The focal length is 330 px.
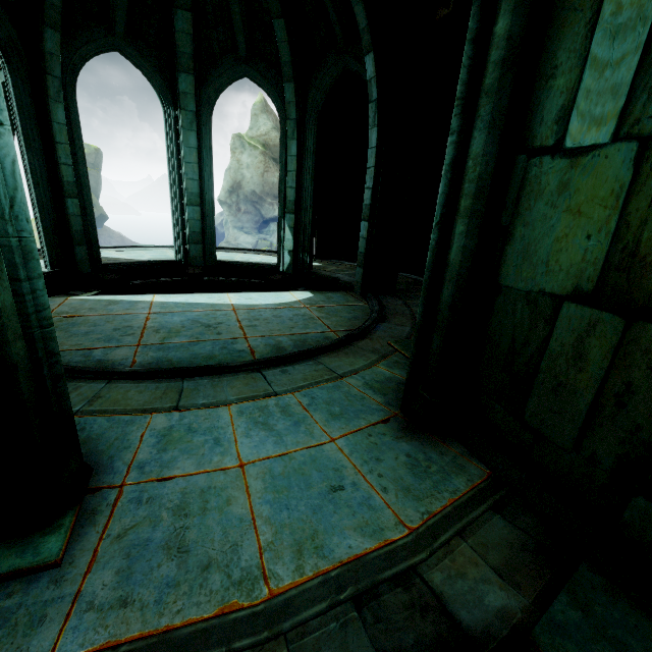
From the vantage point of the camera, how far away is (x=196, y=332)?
562 cm

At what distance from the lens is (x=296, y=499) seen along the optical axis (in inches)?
98.3

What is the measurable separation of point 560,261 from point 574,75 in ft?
4.19

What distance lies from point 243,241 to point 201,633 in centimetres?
5226

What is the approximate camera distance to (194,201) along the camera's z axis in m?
10.4

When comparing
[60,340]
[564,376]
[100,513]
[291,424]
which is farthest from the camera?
[60,340]

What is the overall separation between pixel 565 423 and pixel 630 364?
2.10 feet

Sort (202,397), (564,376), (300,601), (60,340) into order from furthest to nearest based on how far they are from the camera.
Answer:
(60,340), (202,397), (564,376), (300,601)

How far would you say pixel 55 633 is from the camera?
1643mm

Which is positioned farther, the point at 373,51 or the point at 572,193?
the point at 373,51

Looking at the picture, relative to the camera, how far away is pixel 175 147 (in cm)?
1005

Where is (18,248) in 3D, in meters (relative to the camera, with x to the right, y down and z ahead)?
(-1.89, -0.48, 2.01)

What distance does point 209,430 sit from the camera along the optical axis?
3.17 m

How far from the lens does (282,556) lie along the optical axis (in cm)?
208

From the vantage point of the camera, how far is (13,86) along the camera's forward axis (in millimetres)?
7207

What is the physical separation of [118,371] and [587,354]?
468 cm

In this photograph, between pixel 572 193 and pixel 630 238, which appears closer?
pixel 630 238

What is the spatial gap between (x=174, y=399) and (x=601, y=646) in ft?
12.4

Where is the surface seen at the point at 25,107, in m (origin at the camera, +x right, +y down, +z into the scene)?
(-6.83, -4.98, 7.43)

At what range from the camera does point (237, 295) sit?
8.01m

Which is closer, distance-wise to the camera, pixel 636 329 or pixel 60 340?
pixel 636 329

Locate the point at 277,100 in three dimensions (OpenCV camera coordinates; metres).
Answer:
(-1.45, -6.77, 9.78)

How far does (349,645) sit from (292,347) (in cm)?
391
